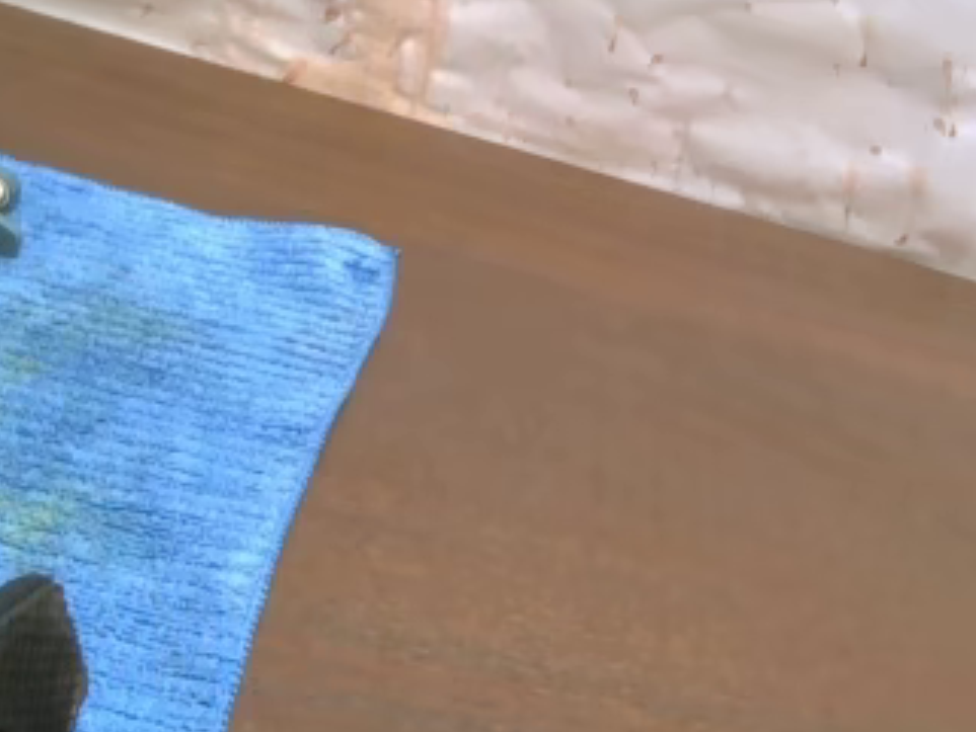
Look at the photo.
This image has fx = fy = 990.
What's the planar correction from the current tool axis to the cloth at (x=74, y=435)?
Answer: 16.2 centimetres left, 11.7 centimetres down.
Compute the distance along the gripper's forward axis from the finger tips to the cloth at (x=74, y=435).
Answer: 18.4 centimetres.
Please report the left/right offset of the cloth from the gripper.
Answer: 16.2 centimetres left.
